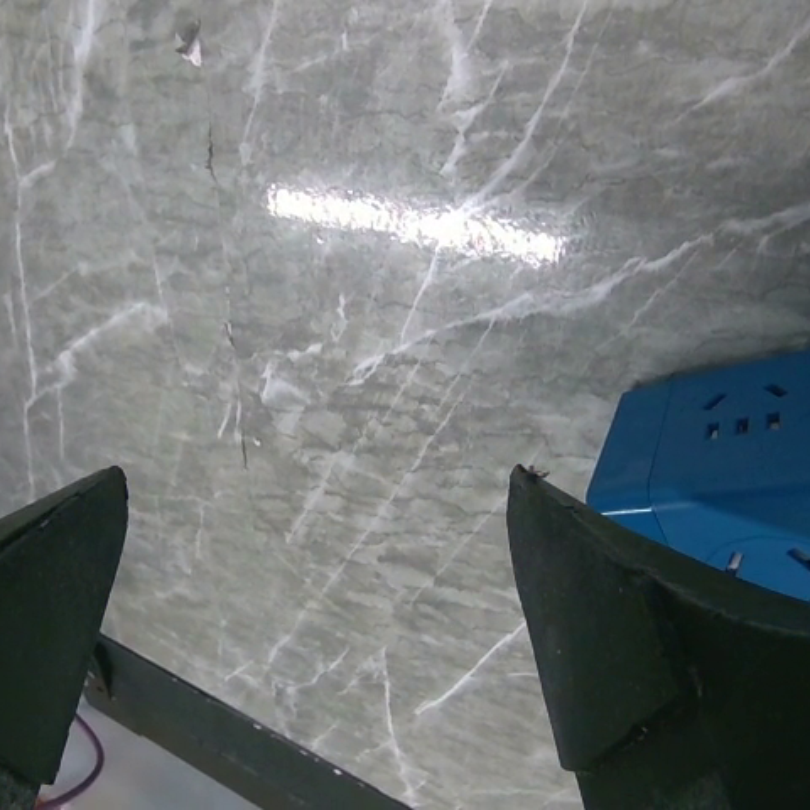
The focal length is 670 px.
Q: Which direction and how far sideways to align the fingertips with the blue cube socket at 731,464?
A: About 3.6 in to the right.
